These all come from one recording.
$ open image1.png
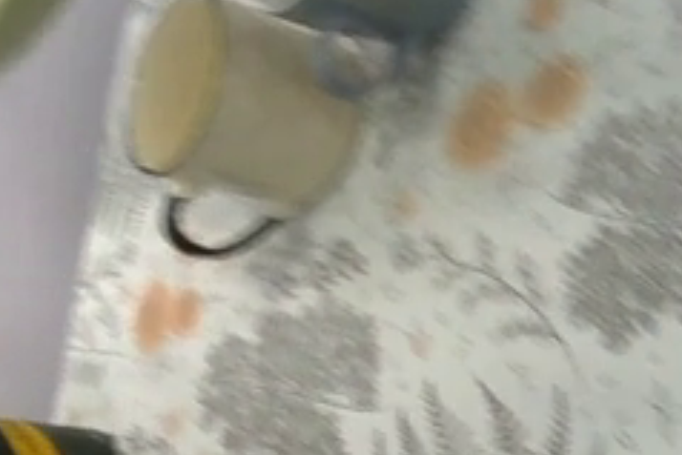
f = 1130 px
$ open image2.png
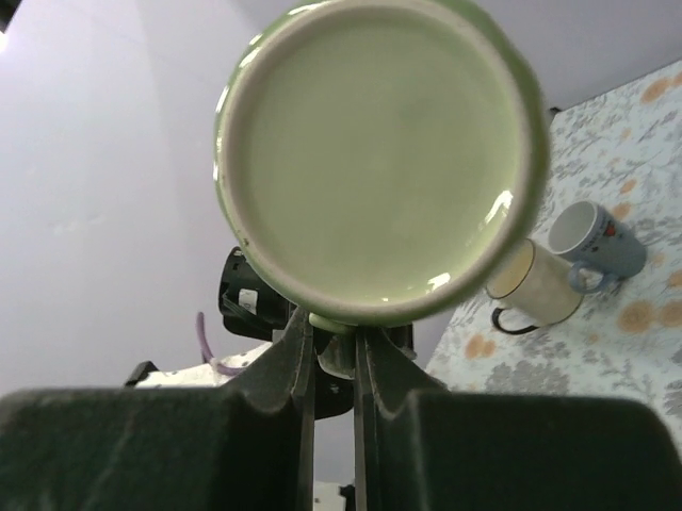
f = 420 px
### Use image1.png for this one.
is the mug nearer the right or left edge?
left

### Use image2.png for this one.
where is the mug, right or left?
right

